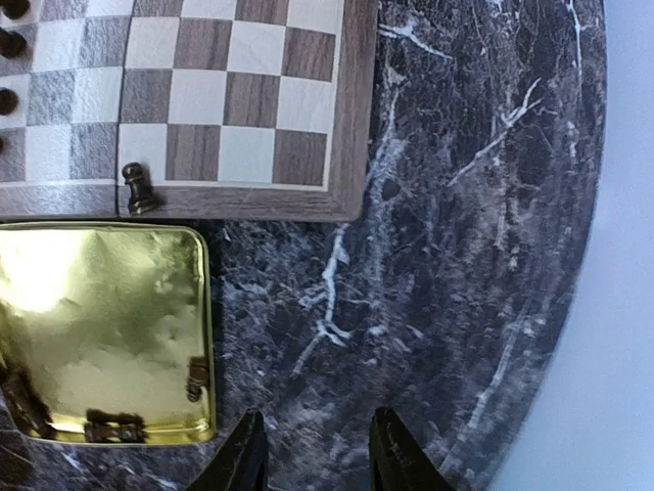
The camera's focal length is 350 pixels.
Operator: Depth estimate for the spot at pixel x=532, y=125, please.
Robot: Estimated at 29.3 cm.
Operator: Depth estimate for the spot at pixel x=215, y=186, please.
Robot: Estimated at 18.6 cm.
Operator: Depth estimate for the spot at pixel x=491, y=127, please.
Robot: Estimated at 27.5 cm.
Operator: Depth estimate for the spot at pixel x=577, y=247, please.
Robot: Estimated at 37.2 cm.
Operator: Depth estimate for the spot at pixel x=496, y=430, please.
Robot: Estimated at 41.5 cm.
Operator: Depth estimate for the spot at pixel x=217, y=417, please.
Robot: Estimated at 25.6 cm.
